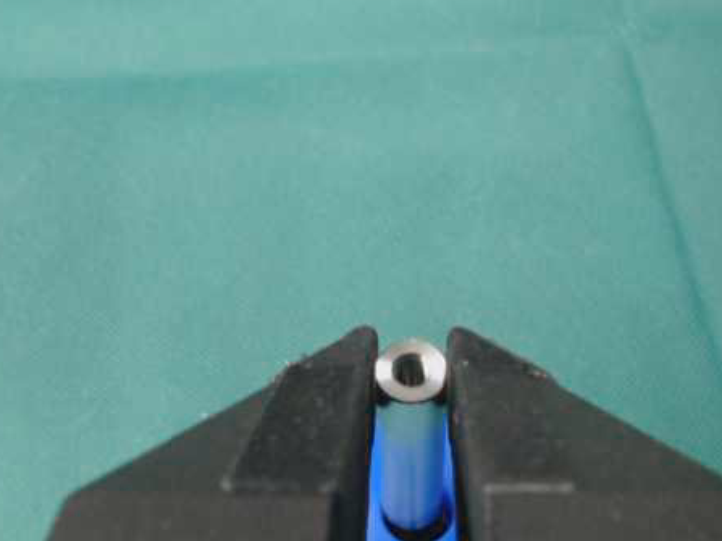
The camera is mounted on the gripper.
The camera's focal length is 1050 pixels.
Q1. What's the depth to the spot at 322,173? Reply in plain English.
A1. The estimated depth of the spot at 322,173 from the camera is 297 millimeters.

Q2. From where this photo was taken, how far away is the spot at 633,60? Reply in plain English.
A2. From the viewpoint of this photo, the spot at 633,60 is 317 millimeters away.

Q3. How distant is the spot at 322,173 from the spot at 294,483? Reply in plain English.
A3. A string stretched from the spot at 294,483 to the spot at 322,173 would measure 207 millimeters.

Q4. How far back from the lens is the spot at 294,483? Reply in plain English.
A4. Along the camera's viewing axis, the spot at 294,483 is 96 millimeters out.

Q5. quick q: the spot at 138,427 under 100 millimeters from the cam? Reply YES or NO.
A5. NO.

